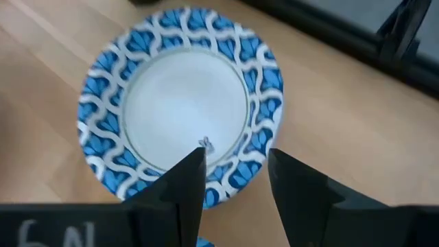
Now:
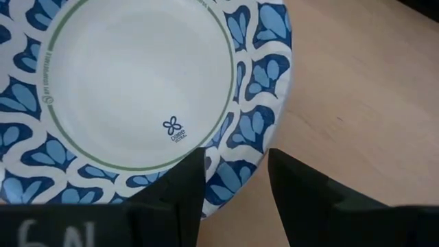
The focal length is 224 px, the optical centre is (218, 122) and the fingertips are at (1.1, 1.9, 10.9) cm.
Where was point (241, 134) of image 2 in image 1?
[252, 144]
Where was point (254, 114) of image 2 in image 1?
[260, 132]
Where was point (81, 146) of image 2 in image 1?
[143, 156]
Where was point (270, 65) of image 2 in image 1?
[270, 102]
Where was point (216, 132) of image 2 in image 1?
[236, 146]
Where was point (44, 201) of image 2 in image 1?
[127, 186]
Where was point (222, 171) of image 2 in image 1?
[240, 167]
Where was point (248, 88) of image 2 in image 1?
[257, 117]
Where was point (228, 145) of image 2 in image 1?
[244, 152]
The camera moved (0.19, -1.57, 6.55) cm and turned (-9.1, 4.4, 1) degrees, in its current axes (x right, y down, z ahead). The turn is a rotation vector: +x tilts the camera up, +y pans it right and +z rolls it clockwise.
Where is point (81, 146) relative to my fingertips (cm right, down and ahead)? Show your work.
Same point in image 1: (143, 156)
Lens distortion: small
With the camera's turn undone = (143, 156) rotated by (9.1, -4.4, -1) degrees = (125, 122)
Shift in x = 125 − 81 = 44 px
Pixels from centre = 125 − 218 = -93 px
Depth = (focal length × move right − pixels from centre × move ahead) / shift = (224 × 0.19 − (-93) × 6.55) / 44 = (42.56 − (-609.15)) / 44 = 651.71 / 44 = 14.8 cm
Right of the camera = (x − centre x) × depth / focal length = (81 − 218) × 14.8 / 224 = -9.1 cm
Down from the camera = (y − centre y) × depth / focal length = (146 − 122) × 14.8 / 224 = 1.6 cm
From the fingertips = (right, down, depth) − fingertips = (-9.1, 1.6, 14.8) − (1.1, 1.9, 10.9) = (-10.2, -0.3, 3.9) cm
Would closing now pinch that exact spot? no
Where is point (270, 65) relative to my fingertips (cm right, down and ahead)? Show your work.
Same point in image 1: (270, 102)
Lens distortion: small, but the shift is too small to rely on once the turn is undone
Depth ≈ 11.2 cm
Right of the camera = (x − centre x) × depth / focal length = (270 − 218) × 11.2 / 224 = 2.6 cm
Down from the camera = (y − centre y) × depth / focal length = (65 − 122) × 11.2 / 224 = -2.9 cm
From the fingertips = (right, down, depth) − fingertips = (2.6, -2.9, 11.2) − (1.1, 1.9, 10.9) = (1.5, -4.8, 0.3) cm
Would closing now pinch that exact spot? no
